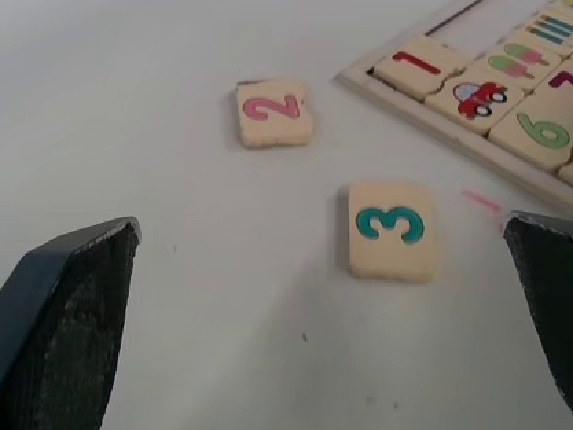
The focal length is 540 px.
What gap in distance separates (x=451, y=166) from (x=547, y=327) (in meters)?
0.110

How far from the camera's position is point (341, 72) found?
22.7 cm

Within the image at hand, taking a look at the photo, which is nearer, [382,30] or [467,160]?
[467,160]

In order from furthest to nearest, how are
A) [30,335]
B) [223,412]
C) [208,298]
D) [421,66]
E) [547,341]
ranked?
[421,66]
[208,298]
[223,412]
[547,341]
[30,335]

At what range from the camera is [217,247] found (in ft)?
0.546

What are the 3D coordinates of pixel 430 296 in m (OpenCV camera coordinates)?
(0.042, 0.023, 0.160)

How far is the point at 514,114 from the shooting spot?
0.682ft

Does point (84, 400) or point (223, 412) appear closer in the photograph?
point (84, 400)

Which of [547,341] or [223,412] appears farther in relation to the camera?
[223,412]

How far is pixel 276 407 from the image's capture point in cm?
13.7

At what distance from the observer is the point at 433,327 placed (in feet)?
0.502

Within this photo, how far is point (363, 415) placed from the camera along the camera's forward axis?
0.447ft

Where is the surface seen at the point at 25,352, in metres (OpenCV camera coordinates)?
(-0.030, 0.016, 0.061)

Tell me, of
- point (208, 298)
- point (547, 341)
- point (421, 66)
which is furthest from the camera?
point (421, 66)

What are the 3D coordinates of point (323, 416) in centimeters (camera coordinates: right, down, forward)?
(0.9, 4.9, 13.6)

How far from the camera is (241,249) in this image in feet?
0.546

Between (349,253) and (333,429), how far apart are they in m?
0.051

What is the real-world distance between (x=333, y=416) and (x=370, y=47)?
0.165 metres

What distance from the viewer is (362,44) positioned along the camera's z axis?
24.2 cm

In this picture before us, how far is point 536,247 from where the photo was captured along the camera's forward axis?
0.310 ft

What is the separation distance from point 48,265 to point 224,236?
97 millimetres

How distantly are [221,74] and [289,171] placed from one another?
0.061 metres

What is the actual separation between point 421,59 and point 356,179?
0.076m
